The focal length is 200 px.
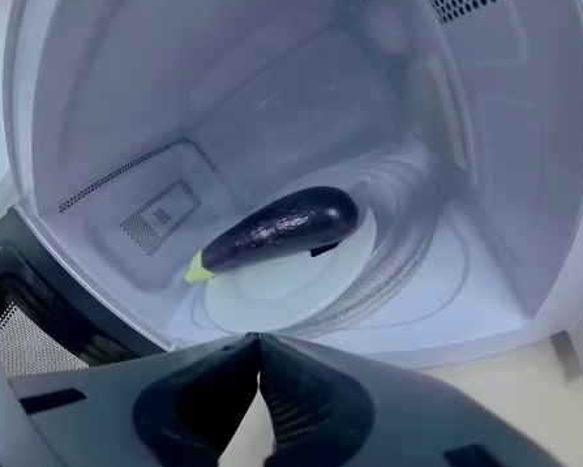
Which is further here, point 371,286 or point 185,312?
point 185,312

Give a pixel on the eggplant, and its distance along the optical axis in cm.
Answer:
[279, 228], 13.2 cm

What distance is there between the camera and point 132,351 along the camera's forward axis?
14.9 cm

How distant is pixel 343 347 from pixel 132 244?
0.23 metres

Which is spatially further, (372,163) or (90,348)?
(372,163)

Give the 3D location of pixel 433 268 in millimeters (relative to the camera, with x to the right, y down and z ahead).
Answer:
(85, 20, 106)

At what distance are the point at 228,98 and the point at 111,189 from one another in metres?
0.20

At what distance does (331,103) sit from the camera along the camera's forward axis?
24.4 cm

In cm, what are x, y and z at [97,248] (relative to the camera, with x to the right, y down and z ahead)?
(-18.8, 1.4, 13.6)

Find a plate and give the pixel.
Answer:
(282, 287)

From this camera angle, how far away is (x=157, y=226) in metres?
0.21

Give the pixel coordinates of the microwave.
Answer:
[164, 59]

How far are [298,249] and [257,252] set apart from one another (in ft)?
0.10

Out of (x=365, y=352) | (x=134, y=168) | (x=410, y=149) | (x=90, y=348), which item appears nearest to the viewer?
(x=365, y=352)

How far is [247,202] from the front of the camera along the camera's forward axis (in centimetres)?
35.2

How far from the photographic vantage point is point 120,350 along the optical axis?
0.457 feet

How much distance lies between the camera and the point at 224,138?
0.29 metres

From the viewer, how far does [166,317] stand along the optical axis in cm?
18.2

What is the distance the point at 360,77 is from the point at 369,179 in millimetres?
138

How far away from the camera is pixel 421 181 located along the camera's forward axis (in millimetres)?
166
